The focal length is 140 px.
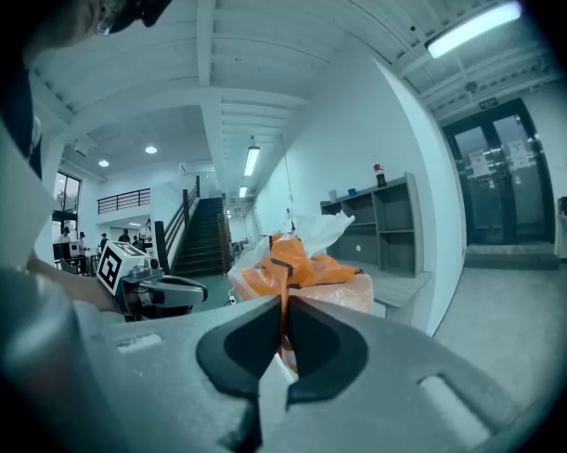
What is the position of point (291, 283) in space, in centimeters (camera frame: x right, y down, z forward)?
(0.6, 4.4, 10.4)

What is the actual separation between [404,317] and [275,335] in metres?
0.934

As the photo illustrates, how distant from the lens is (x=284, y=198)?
2.704 meters

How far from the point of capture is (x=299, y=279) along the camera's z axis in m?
0.107

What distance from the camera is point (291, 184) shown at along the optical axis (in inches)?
92.11

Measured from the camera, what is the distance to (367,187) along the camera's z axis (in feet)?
3.256

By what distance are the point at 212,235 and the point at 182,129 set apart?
2746 millimetres

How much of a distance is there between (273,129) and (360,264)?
8.446 feet

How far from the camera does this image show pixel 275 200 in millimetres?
3273

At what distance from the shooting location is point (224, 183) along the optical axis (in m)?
4.003

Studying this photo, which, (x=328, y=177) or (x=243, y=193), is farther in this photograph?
(x=243, y=193)

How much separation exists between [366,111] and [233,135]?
7.481ft

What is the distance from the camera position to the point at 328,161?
1400 mm

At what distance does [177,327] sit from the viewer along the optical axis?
47 millimetres

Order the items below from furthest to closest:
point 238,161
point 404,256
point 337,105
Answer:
point 238,161, point 337,105, point 404,256

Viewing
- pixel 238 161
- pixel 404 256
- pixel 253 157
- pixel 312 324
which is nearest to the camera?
pixel 312 324

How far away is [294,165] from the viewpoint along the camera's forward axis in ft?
7.063

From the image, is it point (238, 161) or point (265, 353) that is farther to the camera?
point (238, 161)

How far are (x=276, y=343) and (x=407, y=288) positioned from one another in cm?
81.1

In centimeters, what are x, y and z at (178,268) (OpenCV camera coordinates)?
(-248.9, 99.8, 283.3)

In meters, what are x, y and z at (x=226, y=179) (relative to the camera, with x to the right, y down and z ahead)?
(-1.744, -1.436, 4.041)

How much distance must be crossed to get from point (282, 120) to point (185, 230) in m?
3.914
